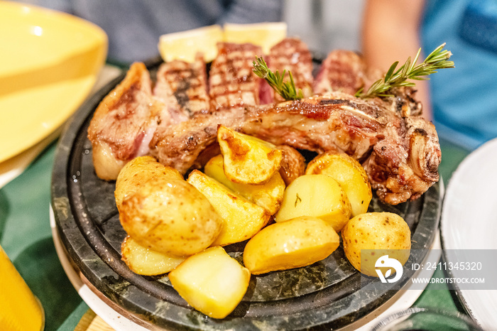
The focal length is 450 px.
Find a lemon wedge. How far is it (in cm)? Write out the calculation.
Location: (191, 44)
Edge pixels: (159, 50), (222, 38)
Apparent size = √((222 - 159)² + (50 - 38)²) = 64 px
True size ≈ 6.7 cm
Distance = focal length · true size / apparent size = 450 · 6.7 / 64 = 47.1 cm
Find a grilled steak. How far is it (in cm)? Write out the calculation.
Location: (281, 122)
Edge pixels: (96, 111), (434, 131)
Apparent size = √((434 - 96)² + (131 - 111)²) = 339 px
True size ≈ 23.9 cm
Distance = focal length · true size / apparent size = 450 · 23.9 / 339 = 31.7 cm
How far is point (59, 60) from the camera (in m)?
0.48
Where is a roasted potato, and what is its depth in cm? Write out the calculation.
Location: (170, 217)
Edge pixels: (121, 204), (220, 230)
Apparent size = √((220 - 121)² + (230 - 204)²) = 102 px
True size ≈ 5.7 cm
Distance = focal length · true size / apparent size = 450 · 5.7 / 102 = 25.1 cm
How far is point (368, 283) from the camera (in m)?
0.28
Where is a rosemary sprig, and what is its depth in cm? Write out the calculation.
Location: (408, 73)
Edge pixels: (356, 96), (451, 53)
Apparent size = √((451 - 356)² + (96 - 53)²) = 104 px
True size ≈ 7.1 cm
Distance = focal length · true size / apparent size = 450 · 7.1 / 104 = 30.7 cm
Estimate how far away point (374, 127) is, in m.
0.31
